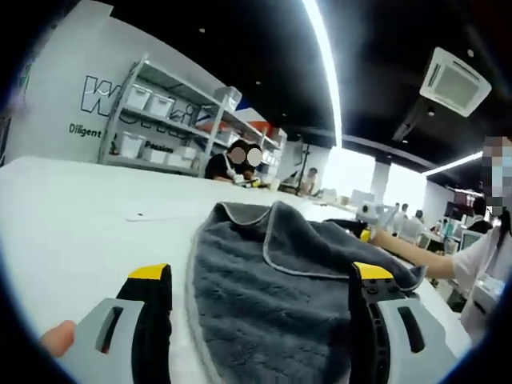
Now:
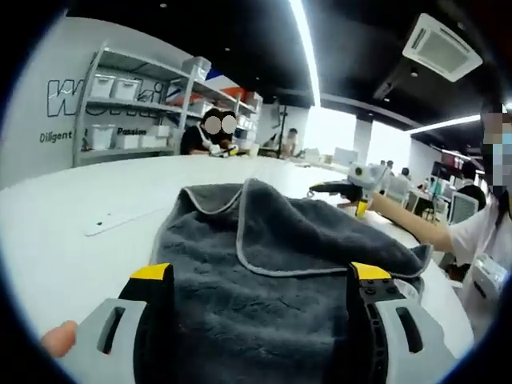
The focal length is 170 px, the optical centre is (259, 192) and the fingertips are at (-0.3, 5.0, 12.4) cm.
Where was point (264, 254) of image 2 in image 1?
[285, 258]
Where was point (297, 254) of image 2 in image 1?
[311, 262]
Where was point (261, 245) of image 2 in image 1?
[283, 251]
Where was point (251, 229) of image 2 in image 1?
[276, 239]
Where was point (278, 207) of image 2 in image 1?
[299, 224]
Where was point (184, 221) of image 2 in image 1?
[219, 227]
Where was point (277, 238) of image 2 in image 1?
[296, 248]
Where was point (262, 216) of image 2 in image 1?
[286, 230]
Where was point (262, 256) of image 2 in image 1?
[283, 259]
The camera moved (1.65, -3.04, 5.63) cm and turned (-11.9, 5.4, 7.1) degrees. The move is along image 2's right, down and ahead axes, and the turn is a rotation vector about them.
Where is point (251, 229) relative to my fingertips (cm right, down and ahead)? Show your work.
In image 1: (276, 239)
Lens distortion: small
Corrected for the turn = (276, 239) rotated by (11.9, -5.4, -7.1) degrees = (263, 201)
Parallax in y = 201 - 229 = -28 px
Pixels from centre = 201 - 192 = 9 px
Depth = (focal length * move down - pixels from centre * move ahead) / parallax = (170 * (-3.04) - 9 * 5.63) / (-28) = (-516.8 - 50.67) / (-28) = -567.47 / (-28) = 20.3 cm
Right of the camera = (x - centre x) * depth / focal length = (251 - 259) * 20.3 / 170 = -1.0 cm
Down from the camera = (y - centre y) * depth / focal length = (229 - 192) * 20.3 / 170 = 4.4 cm
From the fingertips = (right, down, depth) - fingertips = (-1.0, 4.4, 20.3) - (-0.3, 5.0, 12.4) = (-0.7, -0.6, 7.9) cm
Between the fingers? no
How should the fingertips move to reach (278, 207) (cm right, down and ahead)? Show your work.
In image 1: (299, 224)
Lens distortion: small
Corrected for the turn = (299, 224) rotated by (11.9, -5.4, -7.1) degrees = (283, 184)
Parallax in y = 184 - 207 = -23 px
Pixels from centre = 184 - 192 = -8 px
Depth = (focal length * move down - pixels from centre * move ahead) / parallax = (170 * (-3.04) - (-8) * 5.63) / (-23) = (-516.8 - (-45.04)) / (-23) = -471.76 / (-23) = 20.5 cm
Right of the camera = (x - centre x) * depth / focal length = (278 - 259) * 20.5 / 170 = 2.3 cm
Down from the camera = (y - centre y) * depth / focal length = (207 - 192) * 20.5 / 170 = 1.8 cm
From the fingertips = (right, down, depth) - fingertips = (2.3, 1.8, 20.5) - (-0.3, 5.0, 12.4) = (2.6, -3.2, 8.1) cm
Between the fingers? no
